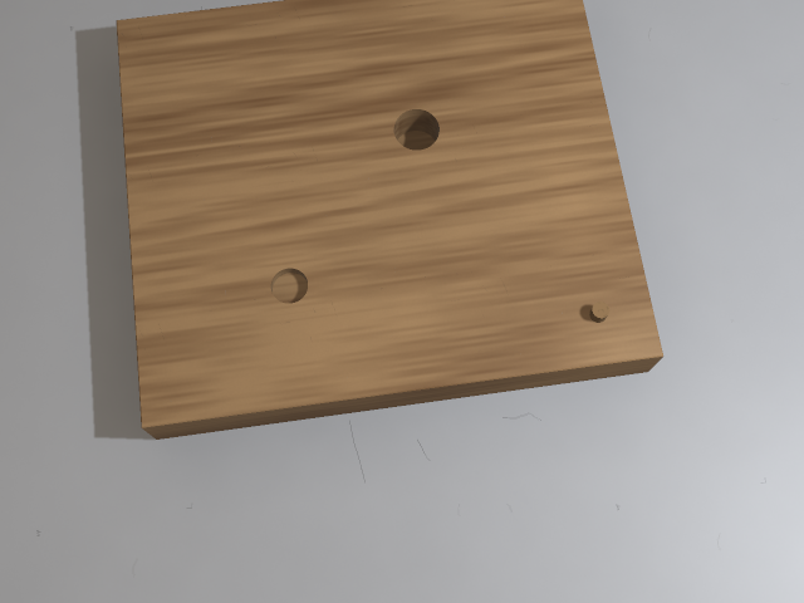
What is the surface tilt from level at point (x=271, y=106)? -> 0 deg
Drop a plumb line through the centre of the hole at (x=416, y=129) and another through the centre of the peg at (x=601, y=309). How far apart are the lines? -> 115 mm
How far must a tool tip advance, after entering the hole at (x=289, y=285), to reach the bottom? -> 6 mm
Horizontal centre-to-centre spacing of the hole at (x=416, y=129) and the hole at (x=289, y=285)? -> 91 mm
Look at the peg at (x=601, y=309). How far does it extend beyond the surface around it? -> 7 mm
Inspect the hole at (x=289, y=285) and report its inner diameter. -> 16 mm
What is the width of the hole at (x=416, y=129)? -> 20 mm
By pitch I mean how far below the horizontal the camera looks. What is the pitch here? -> 72 deg
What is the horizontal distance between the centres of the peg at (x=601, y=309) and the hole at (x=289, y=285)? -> 130 mm
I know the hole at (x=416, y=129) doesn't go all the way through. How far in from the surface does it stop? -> 21 mm
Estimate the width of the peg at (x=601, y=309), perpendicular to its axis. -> 7 mm
